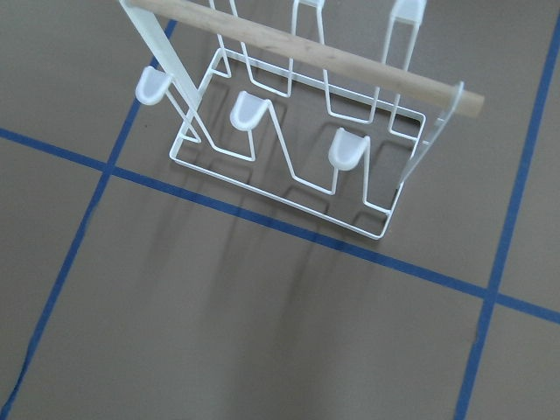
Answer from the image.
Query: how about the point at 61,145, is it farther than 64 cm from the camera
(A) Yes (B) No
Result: B
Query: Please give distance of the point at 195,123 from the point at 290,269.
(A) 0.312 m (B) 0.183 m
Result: B
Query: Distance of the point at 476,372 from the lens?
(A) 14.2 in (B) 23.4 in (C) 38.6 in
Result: A
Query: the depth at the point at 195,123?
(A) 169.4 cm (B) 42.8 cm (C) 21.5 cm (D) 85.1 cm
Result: B
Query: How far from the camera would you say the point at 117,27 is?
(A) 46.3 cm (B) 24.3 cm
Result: A
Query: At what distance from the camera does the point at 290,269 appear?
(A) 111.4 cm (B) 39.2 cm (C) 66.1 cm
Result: B
